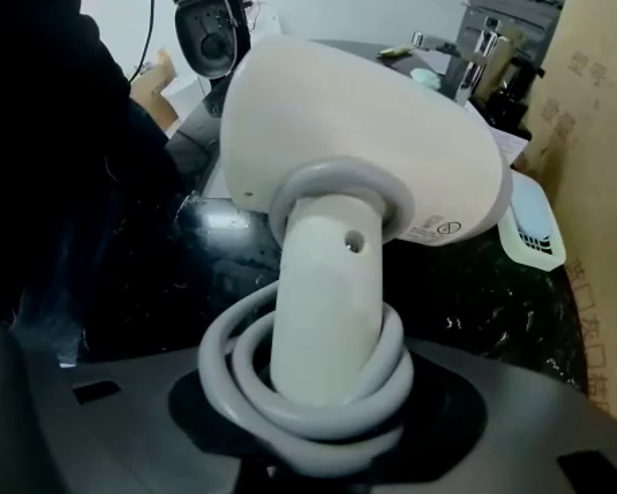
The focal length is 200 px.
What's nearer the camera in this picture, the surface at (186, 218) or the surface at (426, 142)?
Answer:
the surface at (426, 142)
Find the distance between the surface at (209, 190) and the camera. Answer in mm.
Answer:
185 mm
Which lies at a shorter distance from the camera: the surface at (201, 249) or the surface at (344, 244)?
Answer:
the surface at (344, 244)
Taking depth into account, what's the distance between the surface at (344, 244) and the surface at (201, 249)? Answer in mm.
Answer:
128 mm
